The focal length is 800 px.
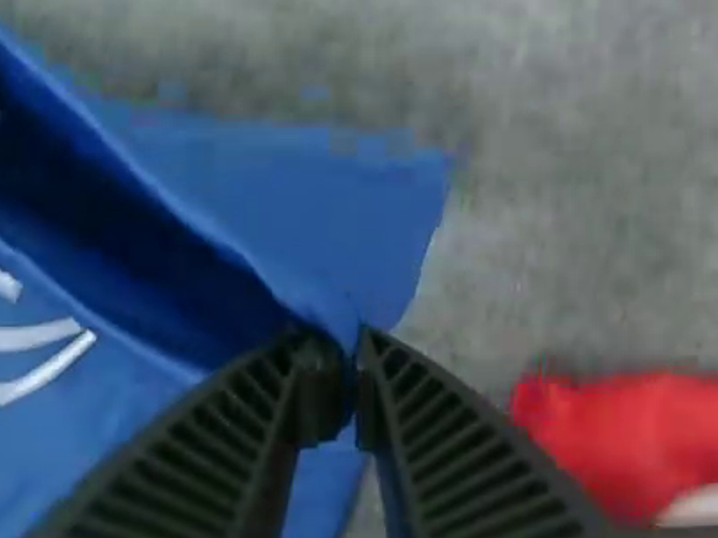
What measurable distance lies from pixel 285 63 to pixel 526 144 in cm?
9.9

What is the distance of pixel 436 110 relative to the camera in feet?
1.001

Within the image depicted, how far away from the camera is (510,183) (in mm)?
308

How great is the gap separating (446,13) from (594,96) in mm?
68

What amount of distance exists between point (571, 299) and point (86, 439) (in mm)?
180

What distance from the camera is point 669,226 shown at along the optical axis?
0.318 m

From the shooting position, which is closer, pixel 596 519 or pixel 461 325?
pixel 596 519

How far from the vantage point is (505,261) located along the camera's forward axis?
0.307 m

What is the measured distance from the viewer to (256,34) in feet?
0.972

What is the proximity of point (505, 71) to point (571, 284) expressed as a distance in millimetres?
88

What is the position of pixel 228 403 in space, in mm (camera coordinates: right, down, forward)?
(-18, 18, 112)

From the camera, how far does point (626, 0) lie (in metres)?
0.318

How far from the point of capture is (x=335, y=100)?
0.300 metres

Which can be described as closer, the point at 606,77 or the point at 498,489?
the point at 498,489

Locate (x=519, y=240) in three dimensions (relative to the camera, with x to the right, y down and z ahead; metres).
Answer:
(0.063, -0.011, 0.308)

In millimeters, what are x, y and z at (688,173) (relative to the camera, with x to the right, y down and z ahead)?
(135, -39, 320)

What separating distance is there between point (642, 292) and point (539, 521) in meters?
0.244

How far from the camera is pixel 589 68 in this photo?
12.39 inches

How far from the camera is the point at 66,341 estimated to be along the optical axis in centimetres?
26.2

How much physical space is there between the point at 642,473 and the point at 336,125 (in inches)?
6.60

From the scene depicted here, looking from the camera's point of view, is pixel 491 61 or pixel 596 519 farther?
pixel 491 61
